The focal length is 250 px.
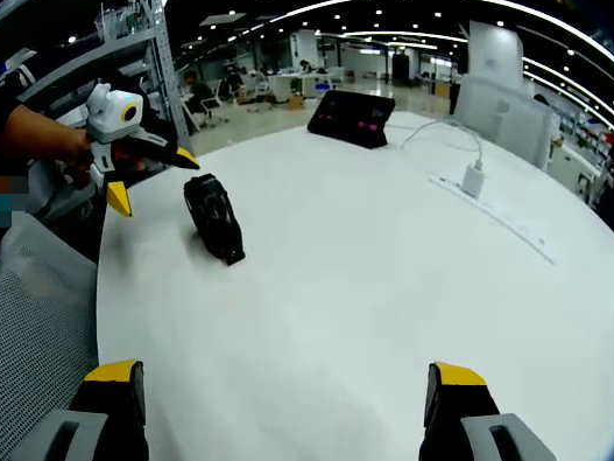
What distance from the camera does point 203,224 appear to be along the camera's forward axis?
28.1cm

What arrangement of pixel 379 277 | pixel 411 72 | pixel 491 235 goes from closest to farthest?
1. pixel 379 277
2. pixel 491 235
3. pixel 411 72

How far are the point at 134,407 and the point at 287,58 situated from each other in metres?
6.458

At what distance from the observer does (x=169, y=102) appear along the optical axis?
845 millimetres

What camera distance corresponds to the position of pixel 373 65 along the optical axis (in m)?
4.694

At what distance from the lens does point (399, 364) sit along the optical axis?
0.176 m

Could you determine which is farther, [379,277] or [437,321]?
[379,277]

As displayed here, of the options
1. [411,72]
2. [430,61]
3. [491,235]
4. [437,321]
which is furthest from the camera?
[411,72]

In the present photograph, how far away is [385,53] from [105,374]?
6462 millimetres

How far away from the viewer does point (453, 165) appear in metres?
0.463

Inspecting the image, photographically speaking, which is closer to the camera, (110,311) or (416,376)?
(416,376)

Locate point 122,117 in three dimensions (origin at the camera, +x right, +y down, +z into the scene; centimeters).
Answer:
(-23.0, -15.0, 22.6)

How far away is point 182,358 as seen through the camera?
0.608 ft

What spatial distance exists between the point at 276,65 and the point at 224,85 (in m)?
1.539

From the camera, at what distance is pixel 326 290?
24.3cm

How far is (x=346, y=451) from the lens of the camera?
0.407 feet

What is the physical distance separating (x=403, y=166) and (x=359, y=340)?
364 mm

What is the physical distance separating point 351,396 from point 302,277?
0.133m

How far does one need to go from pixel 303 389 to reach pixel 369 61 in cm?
625.8

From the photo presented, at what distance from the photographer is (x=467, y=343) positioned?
18.1 cm

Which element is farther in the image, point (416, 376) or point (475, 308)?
point (475, 308)

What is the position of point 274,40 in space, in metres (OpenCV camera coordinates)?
(-0.664, -4.608, 4.634)

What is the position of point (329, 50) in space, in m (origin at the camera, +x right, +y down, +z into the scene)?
(0.619, -4.260, 4.724)
